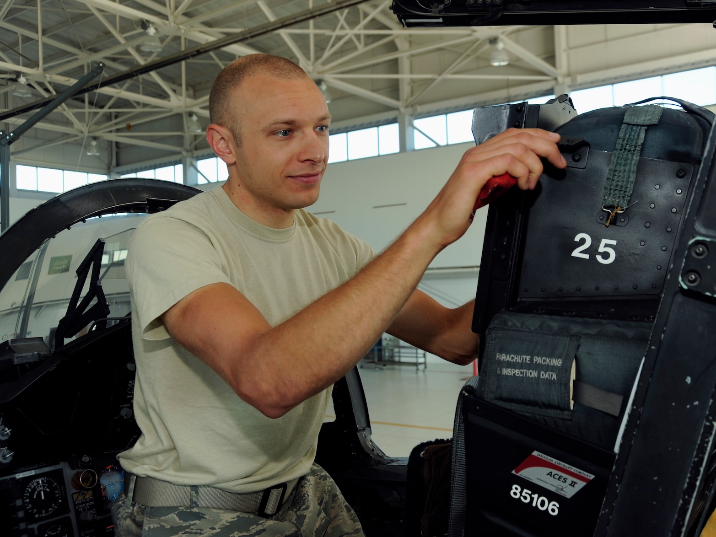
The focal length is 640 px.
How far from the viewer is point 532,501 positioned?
3.83ft

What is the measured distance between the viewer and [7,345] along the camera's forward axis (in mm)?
2422

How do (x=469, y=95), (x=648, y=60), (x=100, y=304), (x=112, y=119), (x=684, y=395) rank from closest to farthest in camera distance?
(x=684, y=395), (x=100, y=304), (x=648, y=60), (x=469, y=95), (x=112, y=119)

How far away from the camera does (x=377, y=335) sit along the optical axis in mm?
1215

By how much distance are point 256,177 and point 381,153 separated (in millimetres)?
14674

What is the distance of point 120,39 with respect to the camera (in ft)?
41.7

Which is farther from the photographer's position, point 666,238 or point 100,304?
point 100,304

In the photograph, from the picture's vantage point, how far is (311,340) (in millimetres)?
1176

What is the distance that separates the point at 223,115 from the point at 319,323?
781 mm

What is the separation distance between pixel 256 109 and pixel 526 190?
29.3 inches

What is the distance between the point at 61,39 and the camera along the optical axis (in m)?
15.9

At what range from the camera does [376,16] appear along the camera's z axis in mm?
13570

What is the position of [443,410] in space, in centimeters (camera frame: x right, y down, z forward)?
(115, 192, 851)

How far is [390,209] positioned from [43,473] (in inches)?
495

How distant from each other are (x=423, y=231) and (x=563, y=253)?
11.7 inches

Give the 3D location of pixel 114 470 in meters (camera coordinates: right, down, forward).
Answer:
(-0.97, 0.80, 2.58)

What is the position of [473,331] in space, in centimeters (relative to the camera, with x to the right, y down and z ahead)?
(27, 15, 148)

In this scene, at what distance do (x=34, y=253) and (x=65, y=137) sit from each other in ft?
67.5

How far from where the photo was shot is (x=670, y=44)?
1160 centimetres

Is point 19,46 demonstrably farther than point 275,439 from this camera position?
Yes

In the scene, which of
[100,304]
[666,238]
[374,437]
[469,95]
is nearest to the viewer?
[666,238]

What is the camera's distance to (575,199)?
4.06ft

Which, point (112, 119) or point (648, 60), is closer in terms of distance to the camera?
point (648, 60)
